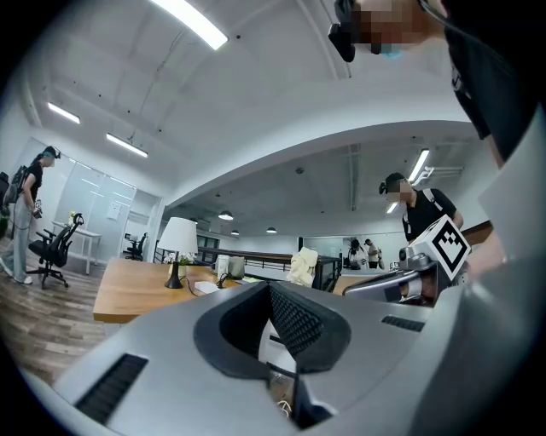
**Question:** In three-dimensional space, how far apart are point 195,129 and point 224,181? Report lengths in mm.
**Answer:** 1805 millimeters

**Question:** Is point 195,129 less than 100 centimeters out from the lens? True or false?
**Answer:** false

